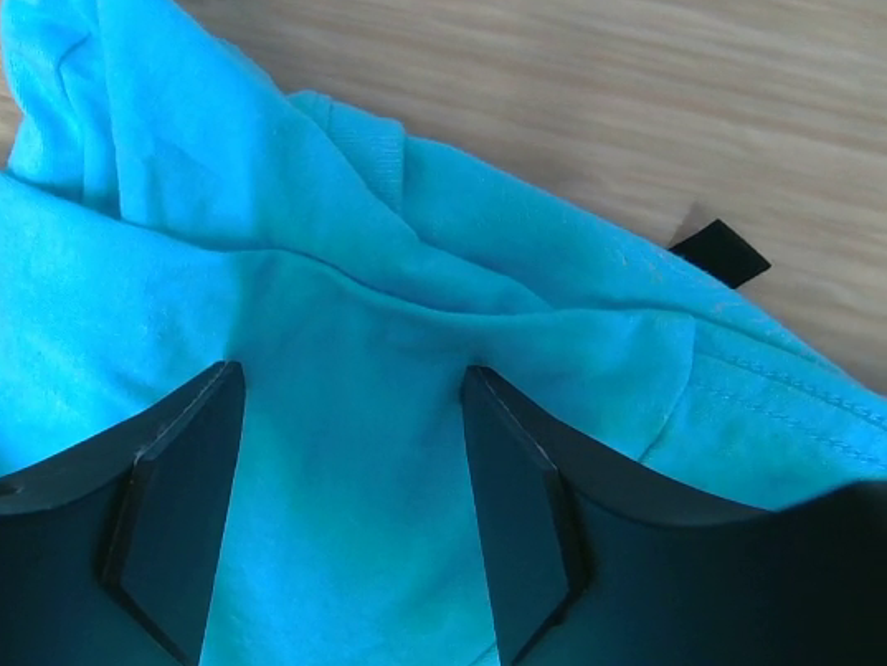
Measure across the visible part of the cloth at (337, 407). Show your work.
Real span ≈ 13.0 cm
Edges: (207, 635), (479, 160)
Apparent span = √((479 − 207)² + (635 − 160)²) = 547 px
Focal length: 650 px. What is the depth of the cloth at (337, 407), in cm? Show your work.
Depth = focal length × real span ÷ apparent span = 650 × 13.0 ÷ 547 = 15.4 cm
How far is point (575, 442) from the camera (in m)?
0.097
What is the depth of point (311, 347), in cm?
14.9
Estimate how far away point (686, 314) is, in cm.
13.5
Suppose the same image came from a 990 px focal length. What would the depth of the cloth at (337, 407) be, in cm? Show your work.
Depth = focal length × real span ÷ apparent span = 990 × 13.0 ÷ 547 = 23.5 cm
